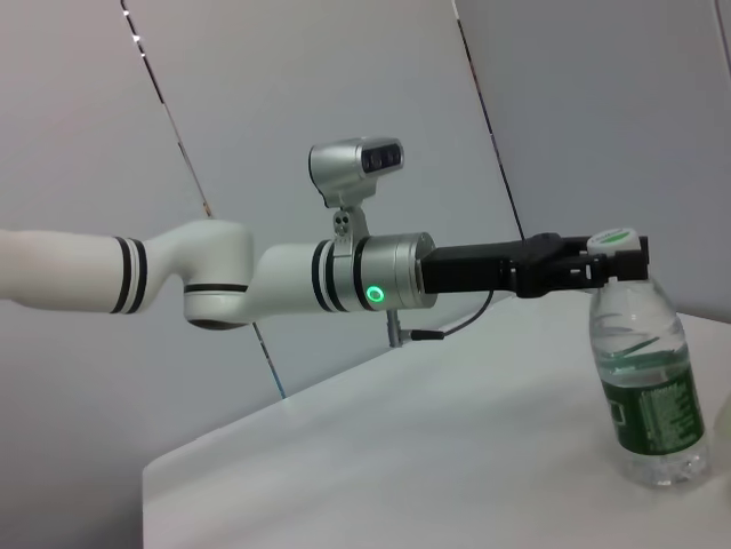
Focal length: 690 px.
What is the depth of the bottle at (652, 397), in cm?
48.4
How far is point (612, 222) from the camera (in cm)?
80.5
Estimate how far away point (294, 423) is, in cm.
81.7
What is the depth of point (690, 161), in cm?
66.6
